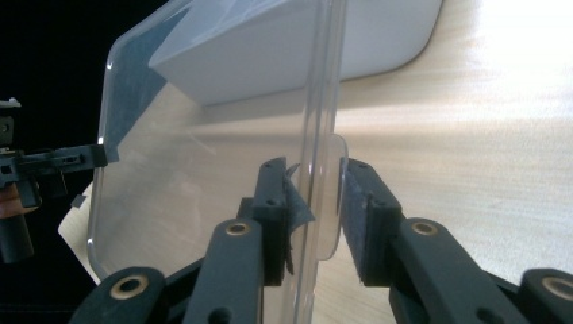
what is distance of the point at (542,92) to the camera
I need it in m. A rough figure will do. Depth: 0.14 m.
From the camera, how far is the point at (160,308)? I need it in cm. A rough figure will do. 5 cm from the camera.
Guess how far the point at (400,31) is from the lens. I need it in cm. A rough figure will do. Approximately 19 cm.
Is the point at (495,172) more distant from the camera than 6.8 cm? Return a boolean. true
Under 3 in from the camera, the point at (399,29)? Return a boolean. false
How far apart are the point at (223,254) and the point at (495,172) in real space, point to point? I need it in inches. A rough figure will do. My estimate is 5 in.
